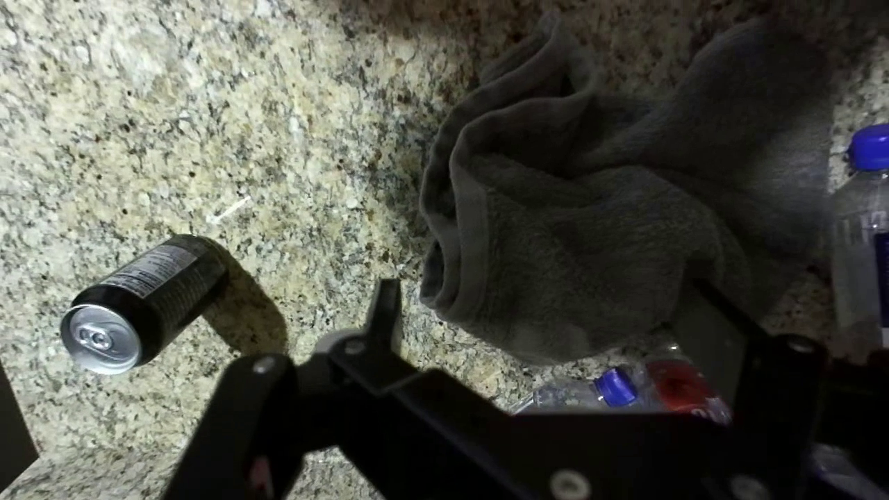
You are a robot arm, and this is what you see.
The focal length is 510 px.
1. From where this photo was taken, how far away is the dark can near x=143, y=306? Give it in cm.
34.3 cm
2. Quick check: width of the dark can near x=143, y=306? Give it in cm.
6.4 cm
